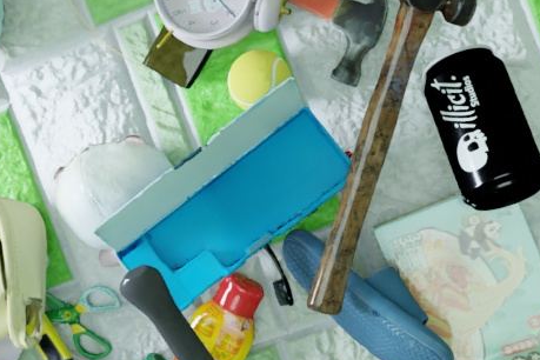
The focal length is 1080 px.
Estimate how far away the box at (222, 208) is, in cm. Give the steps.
Opposite edges: (128, 270), (321, 124)
Actual size ≈ 23.5 cm
Size in the image = √((321 - 128)² + (270 - 124)²) = 242 px
Distance from the camera = focal length × actual size / size in the image = 1080 × 23.5 / 242 = 104.9 cm
